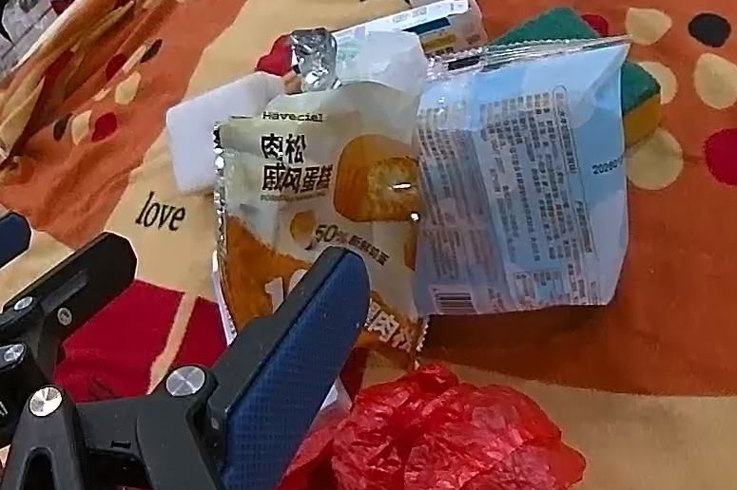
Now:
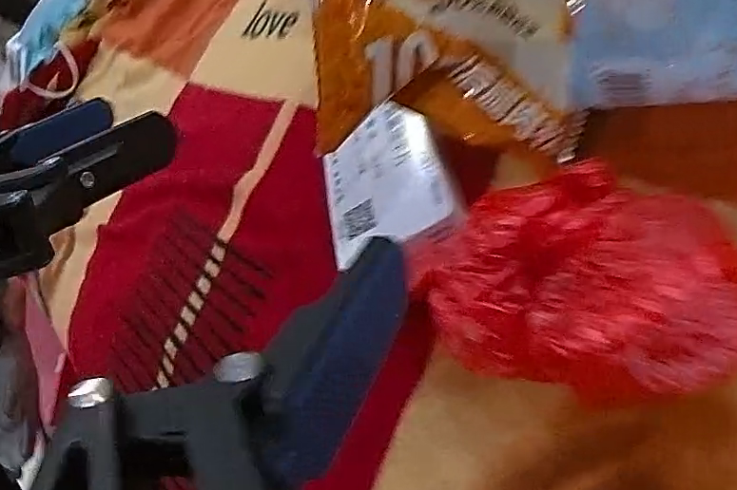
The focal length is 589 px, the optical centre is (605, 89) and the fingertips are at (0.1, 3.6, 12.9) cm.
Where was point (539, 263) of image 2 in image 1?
[405, 438]
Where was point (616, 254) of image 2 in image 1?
[456, 432]
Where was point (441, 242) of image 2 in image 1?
[334, 423]
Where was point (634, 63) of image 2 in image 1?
[461, 287]
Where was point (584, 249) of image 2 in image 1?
[434, 428]
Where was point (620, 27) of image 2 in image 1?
[447, 261]
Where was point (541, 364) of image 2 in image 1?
out of view
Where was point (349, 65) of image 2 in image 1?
[254, 299]
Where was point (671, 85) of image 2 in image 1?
[490, 301]
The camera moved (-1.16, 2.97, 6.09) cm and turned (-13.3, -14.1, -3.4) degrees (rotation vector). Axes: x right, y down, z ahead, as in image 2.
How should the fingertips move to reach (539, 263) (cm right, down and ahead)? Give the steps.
Same point in image 1: (405, 438)
Lens distortion: too large to triangulate
Depth ≈ 12.4 cm
Right of the camera = (x − centre x) × depth / focal length = (539 − 605) × 12.4 / 589 = -1.4 cm
Down from the camera = (y − centre y) × depth / focal length = (263 − 89) × 12.4 / 589 = 3.7 cm
Offset = (right, down, depth) − fingertips = (-1.4, 3.7, 12.4) − (0.1, 3.6, 12.9) = (-1.5, 0.1, -0.5) cm
Between the fingers? yes
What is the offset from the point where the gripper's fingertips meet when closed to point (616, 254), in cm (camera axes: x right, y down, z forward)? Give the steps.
Same point in image 1: (456, 432)
Lens distortion: too large to triangulate
Depth ≈ 12.0 cm
Right of the camera = (x − centre x) × depth / focal length = (616 − 605) × 12.0 / 589 = 0.2 cm
Down from the camera = (y − centre y) × depth / focal length = (254 − 89) × 12.0 / 589 = 3.4 cm
Offset = (right, down, depth) − fingertips = (0.2, 3.4, 12.0) − (0.1, 3.6, 12.9) = (0.1, -0.2, -0.9) cm
Between the fingers? yes
